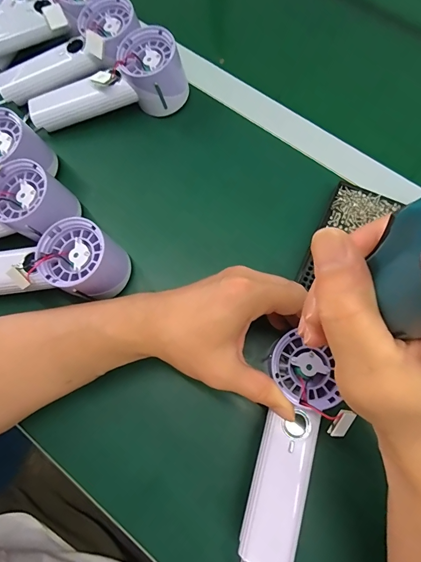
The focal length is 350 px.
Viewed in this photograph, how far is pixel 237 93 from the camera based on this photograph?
1.489ft

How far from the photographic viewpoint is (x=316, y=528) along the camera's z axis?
305mm

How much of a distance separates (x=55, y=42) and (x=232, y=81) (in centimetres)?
21.4

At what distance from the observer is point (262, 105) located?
485 mm

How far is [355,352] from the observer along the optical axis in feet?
0.435

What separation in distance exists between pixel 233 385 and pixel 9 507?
0.366m

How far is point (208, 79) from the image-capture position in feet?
1.367

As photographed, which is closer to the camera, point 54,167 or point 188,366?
point 188,366

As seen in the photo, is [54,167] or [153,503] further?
[54,167]

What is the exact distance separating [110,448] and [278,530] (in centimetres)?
15.5

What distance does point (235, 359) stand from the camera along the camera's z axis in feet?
0.828

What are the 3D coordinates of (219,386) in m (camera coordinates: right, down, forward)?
(0.007, 0.077, 0.253)

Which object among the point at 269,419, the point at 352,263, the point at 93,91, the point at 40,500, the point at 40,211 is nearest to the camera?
the point at 352,263

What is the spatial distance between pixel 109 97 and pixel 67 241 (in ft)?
0.577

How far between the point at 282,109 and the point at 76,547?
0.606m

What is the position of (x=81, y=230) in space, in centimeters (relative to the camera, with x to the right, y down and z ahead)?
(-11.6, -4.6, 31.3)

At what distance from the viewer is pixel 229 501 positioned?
30.0cm

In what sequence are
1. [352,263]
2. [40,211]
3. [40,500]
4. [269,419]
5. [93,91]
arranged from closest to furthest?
1. [352,263]
2. [269,419]
3. [40,211]
4. [93,91]
5. [40,500]

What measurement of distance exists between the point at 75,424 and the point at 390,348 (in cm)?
28.8

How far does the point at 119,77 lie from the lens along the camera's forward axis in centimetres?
37.1

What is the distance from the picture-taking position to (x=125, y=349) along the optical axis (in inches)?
10.33

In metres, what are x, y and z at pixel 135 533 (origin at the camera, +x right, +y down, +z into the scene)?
(-0.063, 0.211, 0.292)

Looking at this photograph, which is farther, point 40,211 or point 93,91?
point 93,91
